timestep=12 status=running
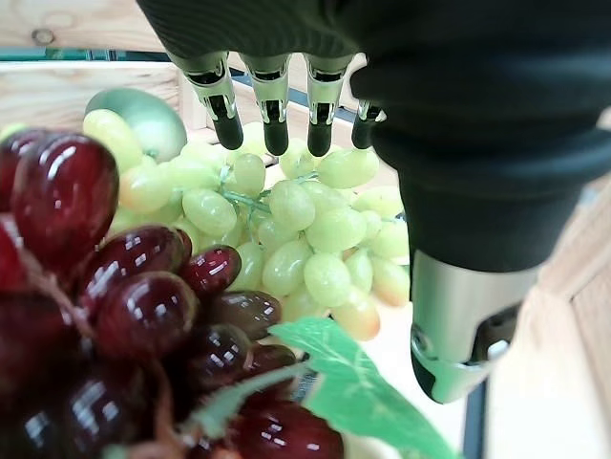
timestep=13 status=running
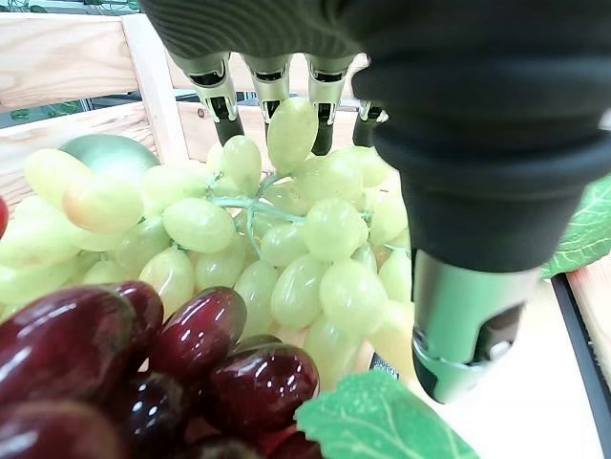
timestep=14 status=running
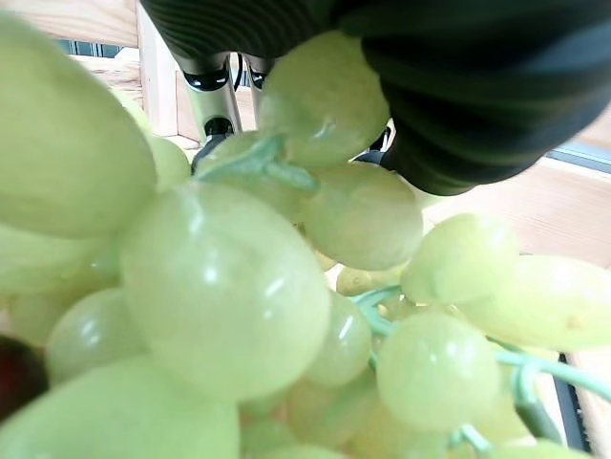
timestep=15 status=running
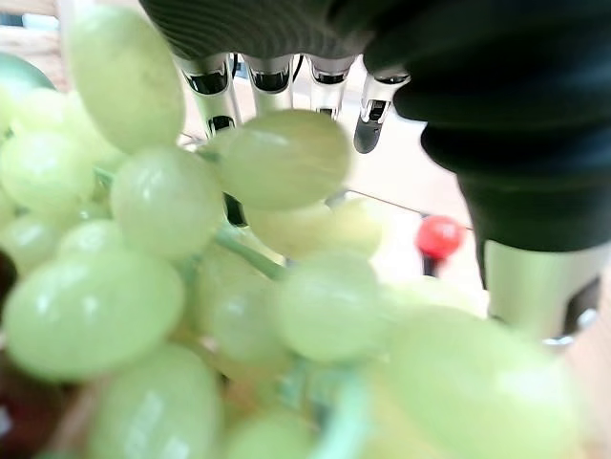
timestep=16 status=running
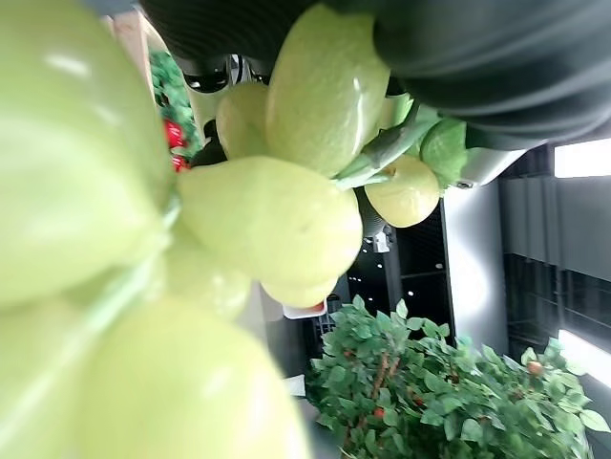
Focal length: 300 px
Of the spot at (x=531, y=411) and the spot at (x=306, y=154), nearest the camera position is the spot at (x=306, y=154).
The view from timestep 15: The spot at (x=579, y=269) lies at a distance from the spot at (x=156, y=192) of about 9.7 centimetres.
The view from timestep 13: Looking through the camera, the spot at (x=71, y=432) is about 6.3 centimetres away.
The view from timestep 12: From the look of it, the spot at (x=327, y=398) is 9.6 centimetres from the camera.
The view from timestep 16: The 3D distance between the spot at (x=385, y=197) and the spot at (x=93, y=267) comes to 10.3 centimetres.
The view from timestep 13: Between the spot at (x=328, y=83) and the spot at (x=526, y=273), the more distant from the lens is the spot at (x=328, y=83).
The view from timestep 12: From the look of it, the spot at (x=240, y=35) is 7.4 centimetres from the camera.
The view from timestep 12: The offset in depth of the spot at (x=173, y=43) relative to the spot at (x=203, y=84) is -4.3 centimetres.
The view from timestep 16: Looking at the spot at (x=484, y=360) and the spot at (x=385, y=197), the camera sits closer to the spot at (x=385, y=197).
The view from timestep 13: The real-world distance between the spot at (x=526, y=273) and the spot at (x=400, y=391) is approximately 4.4 centimetres.
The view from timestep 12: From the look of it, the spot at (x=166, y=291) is 8.8 centimetres from the camera.
